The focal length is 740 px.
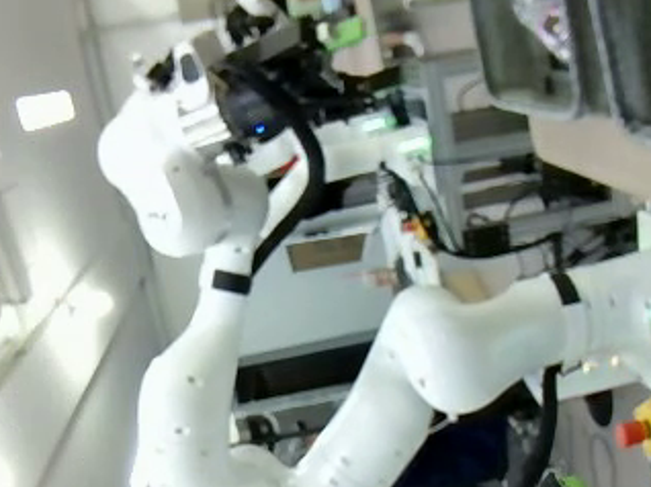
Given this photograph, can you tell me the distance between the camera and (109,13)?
5.31 meters

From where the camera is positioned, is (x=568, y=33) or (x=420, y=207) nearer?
(x=568, y=33)

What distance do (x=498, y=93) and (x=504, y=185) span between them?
1721 millimetres

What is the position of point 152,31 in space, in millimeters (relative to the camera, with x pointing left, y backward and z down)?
(1276, -5365, -1597)

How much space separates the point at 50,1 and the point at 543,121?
4380mm

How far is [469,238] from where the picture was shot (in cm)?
243.3

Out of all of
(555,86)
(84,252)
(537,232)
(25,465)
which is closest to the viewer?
(555,86)

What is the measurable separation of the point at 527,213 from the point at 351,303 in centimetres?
265.4

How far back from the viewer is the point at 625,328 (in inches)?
33.80

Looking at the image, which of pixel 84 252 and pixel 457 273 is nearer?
pixel 457 273

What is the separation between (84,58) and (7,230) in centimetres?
222.2

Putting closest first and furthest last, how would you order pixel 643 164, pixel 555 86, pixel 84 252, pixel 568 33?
1. pixel 568 33
2. pixel 643 164
3. pixel 555 86
4. pixel 84 252

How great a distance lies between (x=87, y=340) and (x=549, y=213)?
8.891ft

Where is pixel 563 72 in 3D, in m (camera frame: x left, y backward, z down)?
(-0.278, -0.835, -0.203)

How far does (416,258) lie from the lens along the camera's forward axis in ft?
8.61

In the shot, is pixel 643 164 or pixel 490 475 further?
pixel 490 475

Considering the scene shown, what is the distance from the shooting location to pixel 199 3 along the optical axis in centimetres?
533.9

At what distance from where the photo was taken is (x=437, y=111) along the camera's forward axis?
7.287 feet

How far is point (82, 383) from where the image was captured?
152.18 inches

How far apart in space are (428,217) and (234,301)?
1763 mm

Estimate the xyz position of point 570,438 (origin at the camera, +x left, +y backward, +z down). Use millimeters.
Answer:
(-1357, -3892, 1057)

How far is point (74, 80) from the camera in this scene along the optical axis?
474.9cm

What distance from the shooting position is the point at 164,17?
5349 mm
